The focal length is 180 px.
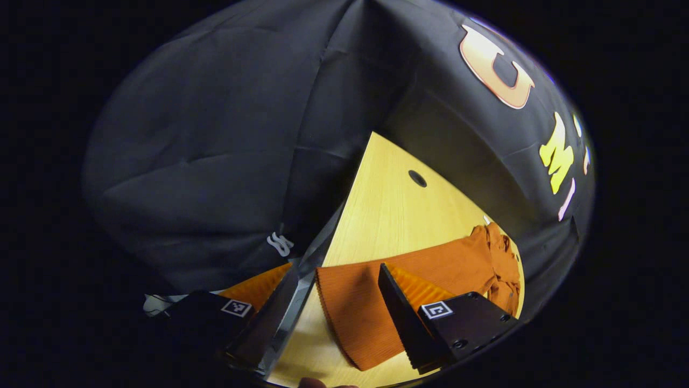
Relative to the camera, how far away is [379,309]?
4.61 inches

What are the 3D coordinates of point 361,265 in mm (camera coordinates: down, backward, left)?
(71, -147, -17)

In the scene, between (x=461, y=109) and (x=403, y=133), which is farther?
(x=403, y=133)

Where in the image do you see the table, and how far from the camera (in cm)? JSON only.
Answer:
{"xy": [387, 216], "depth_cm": 21.3}

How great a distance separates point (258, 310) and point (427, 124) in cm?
50.9

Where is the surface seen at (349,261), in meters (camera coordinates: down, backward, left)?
(0.066, -0.145, -0.005)

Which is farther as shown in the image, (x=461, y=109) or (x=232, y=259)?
(x=232, y=259)

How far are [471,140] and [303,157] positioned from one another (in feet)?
1.599

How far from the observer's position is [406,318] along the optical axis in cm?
7.0

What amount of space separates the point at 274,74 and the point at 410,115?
350 millimetres

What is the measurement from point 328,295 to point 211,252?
0.540 m

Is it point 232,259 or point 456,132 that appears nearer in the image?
point 456,132

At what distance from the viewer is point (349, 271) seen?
138mm

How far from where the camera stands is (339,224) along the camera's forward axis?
6.67 inches

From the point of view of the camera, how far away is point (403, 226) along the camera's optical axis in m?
0.213

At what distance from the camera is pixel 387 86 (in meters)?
0.340

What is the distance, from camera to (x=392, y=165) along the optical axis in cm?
33.6

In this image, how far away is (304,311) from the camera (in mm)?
100

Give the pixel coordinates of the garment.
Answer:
(498, 270)
